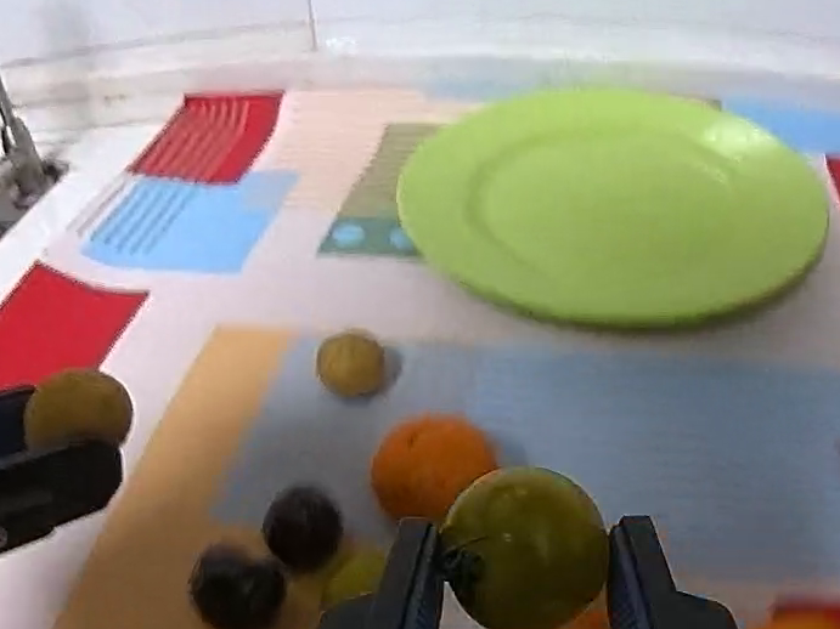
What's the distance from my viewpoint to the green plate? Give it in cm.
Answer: Its depth is about 35.2 cm.
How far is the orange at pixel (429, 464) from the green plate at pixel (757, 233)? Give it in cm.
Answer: Around 21.1 cm.
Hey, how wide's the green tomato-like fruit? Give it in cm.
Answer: About 2.6 cm, judging by the image.
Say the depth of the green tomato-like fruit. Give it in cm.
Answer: The green tomato-like fruit sits about 11.1 cm away.
